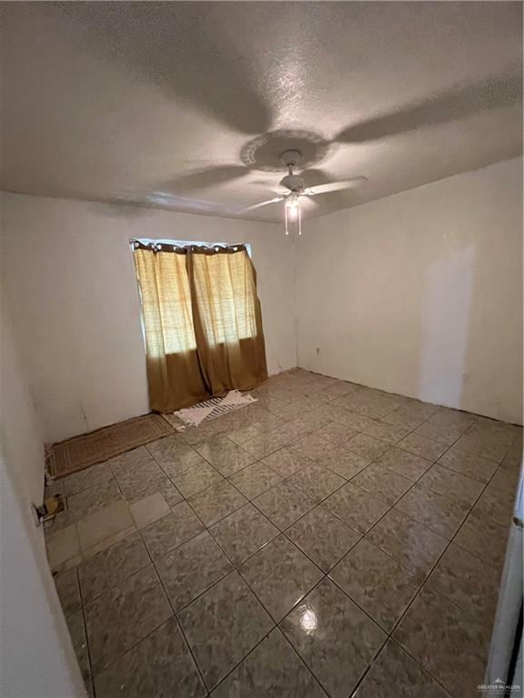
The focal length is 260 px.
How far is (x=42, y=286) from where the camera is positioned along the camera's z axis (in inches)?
89.7

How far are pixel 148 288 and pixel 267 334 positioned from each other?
175 cm

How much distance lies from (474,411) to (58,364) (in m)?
4.02

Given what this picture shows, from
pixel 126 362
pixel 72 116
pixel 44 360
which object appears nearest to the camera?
pixel 72 116

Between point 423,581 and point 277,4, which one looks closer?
point 277,4

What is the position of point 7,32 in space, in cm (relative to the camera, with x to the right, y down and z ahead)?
(-83, -104, 86)

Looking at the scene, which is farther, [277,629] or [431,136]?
[431,136]

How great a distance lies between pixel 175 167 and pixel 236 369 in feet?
7.58

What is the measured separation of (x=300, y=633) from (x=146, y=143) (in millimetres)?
2549

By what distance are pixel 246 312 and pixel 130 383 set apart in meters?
1.66

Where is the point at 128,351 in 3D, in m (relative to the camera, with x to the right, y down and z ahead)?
(-1.42, 0.02, 2.80)

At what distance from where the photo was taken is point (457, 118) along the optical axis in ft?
4.87

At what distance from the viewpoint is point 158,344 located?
293 cm

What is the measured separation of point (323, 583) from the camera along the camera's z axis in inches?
48.6

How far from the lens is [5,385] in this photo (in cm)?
153

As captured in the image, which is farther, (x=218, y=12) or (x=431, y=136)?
(x=431, y=136)

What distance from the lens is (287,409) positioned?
9.75ft

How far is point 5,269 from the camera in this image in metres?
2.12

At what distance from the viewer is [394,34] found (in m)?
0.96

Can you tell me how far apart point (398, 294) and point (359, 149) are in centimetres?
164

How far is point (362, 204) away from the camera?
3.04 m

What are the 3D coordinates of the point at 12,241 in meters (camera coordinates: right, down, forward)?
(-2.02, -0.87, 2.13)

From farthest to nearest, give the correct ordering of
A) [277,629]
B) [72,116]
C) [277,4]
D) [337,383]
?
1. [337,383]
2. [72,116]
3. [277,629]
4. [277,4]
